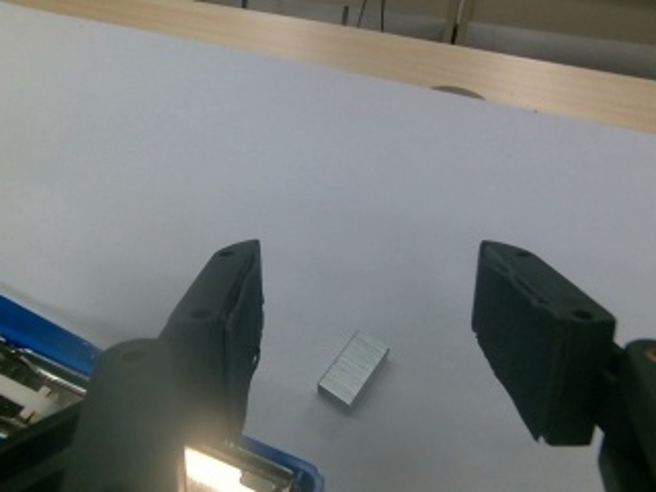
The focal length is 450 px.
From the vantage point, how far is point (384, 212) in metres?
0.199

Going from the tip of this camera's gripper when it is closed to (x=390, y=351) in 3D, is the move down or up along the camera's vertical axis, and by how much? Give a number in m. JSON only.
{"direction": "down", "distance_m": 0.031}

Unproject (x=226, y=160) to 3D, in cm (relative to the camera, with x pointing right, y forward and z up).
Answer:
(-5.0, 22.2, 4.2)

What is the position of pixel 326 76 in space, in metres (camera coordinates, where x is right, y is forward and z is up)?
(-0.001, 0.271, 0.103)

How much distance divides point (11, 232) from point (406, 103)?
0.206 m

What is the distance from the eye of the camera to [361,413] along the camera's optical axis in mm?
143

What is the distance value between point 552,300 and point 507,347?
1.4cm

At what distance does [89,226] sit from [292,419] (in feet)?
0.407

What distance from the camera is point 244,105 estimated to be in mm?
251

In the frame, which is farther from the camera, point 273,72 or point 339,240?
point 273,72

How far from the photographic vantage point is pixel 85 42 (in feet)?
0.982

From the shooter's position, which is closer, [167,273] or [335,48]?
[167,273]

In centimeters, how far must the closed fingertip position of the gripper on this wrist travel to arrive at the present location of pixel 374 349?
4.7

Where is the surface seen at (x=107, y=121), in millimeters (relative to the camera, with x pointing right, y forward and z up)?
(-120, 242, 68)

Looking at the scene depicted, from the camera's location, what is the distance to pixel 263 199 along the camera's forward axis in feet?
0.670

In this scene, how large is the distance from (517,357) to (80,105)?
265mm

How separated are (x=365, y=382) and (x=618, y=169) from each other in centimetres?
17.2

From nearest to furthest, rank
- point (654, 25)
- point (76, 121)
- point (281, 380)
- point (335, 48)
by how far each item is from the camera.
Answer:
point (281, 380), point (76, 121), point (335, 48), point (654, 25)

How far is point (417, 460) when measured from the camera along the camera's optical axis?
134 millimetres

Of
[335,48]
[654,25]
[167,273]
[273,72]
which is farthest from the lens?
[654,25]

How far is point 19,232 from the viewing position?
192mm

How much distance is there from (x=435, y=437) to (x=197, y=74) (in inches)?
9.45

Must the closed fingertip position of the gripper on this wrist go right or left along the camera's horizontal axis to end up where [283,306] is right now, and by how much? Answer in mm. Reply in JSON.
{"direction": "left", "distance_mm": 26}

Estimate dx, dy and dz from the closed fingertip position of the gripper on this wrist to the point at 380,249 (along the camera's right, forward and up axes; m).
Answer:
(0.013, 0.073, 0.005)

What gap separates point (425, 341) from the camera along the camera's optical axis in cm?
15.9

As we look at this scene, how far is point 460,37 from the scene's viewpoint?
4.289 ft

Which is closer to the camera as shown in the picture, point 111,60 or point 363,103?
point 363,103
